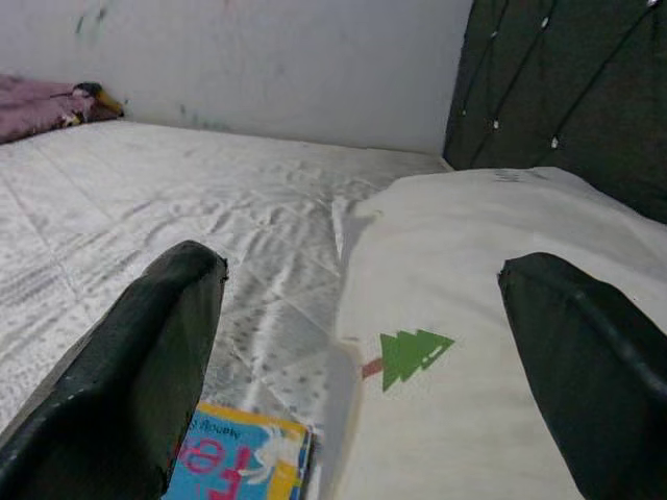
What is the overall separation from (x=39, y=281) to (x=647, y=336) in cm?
56.5

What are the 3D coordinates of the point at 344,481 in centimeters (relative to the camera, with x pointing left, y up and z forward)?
(-0.5, -11.8, 21.2)

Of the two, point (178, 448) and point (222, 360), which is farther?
point (222, 360)

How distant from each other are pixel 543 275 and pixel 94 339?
0.268 ft

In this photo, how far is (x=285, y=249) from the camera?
0.628 metres

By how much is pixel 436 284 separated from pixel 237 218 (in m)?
0.501

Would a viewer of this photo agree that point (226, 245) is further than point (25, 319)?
Yes

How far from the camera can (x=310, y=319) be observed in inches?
18.65

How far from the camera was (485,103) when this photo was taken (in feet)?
3.101

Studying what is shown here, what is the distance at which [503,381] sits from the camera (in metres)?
0.200

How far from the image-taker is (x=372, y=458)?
0.209 m

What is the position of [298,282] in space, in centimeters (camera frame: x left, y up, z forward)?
(4.5, -4.9, 54.6)

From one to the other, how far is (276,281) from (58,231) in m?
0.332

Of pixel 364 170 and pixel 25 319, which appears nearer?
pixel 25 319

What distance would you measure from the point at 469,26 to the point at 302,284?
95.8cm

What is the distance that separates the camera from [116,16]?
4.153ft

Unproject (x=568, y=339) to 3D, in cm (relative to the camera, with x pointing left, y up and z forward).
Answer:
(-4.2, -1.7, 7.6)

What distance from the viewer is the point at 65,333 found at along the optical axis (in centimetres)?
40.4

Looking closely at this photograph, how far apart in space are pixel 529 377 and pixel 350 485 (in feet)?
0.484

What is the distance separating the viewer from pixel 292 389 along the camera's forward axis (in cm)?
37.5

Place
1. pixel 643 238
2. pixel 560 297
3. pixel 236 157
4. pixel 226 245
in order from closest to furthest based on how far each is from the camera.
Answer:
pixel 560 297
pixel 643 238
pixel 226 245
pixel 236 157

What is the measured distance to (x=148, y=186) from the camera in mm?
812

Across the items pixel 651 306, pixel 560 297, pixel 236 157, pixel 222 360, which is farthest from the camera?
pixel 236 157
